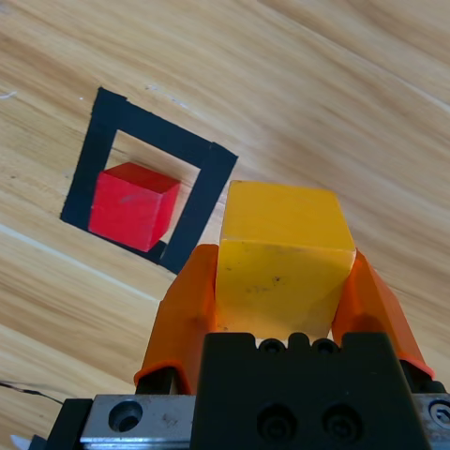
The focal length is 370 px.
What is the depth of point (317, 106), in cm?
23.2
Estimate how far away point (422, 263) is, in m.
0.258
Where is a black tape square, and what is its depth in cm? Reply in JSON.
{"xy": [199, 202], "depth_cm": 26.0}
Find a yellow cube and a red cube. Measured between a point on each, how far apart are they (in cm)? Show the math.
Yellow cube: at (280, 258), depth ≈ 12.0 cm
Red cube: at (130, 205), depth ≈ 22.1 cm
Offset in the image plane ≈ 8.7 cm
Depth offset = 22.1 - 12.0 = 10.1 cm
Distance = √(offset in the image plane² + depth offset²) = √(8.7² + 10.1²) = 13.3 cm
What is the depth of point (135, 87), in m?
0.239
